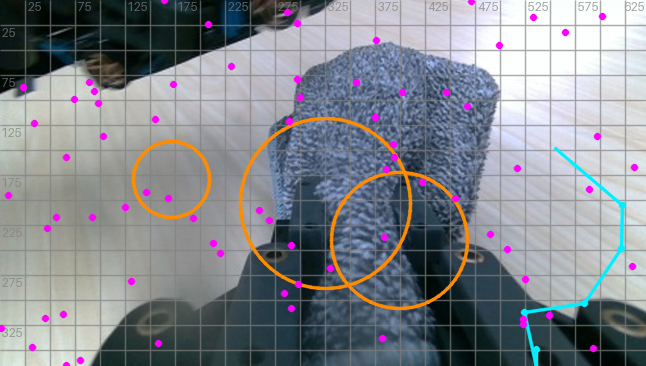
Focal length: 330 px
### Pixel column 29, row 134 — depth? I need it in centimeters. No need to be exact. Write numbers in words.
thirty-two centimetres

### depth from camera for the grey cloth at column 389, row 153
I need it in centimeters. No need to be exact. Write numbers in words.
nine centimetres

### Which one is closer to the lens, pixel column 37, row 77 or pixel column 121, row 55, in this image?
pixel column 121, row 55

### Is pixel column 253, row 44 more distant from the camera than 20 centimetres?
yes

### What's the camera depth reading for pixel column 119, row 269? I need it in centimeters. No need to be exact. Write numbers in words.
twenty centimetres

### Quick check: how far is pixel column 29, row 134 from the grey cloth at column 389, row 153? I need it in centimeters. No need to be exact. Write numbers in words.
thirty-nine centimetres

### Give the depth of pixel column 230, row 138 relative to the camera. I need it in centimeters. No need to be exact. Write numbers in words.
twenty-six centimetres

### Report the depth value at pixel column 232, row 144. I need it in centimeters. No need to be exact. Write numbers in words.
twenty-six centimetres

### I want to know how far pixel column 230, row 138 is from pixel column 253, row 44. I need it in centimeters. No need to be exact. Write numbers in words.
fifteen centimetres

